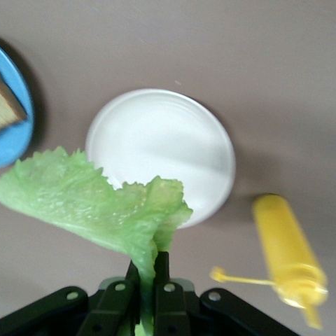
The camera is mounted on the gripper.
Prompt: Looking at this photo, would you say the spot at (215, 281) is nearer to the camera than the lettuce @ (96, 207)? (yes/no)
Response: no

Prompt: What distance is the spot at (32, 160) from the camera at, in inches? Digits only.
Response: 5

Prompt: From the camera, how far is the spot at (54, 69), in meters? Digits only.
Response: 0.36

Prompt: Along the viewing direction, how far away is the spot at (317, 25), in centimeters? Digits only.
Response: 29

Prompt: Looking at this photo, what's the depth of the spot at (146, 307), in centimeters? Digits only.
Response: 12

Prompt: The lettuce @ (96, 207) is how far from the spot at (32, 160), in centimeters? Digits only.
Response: 4

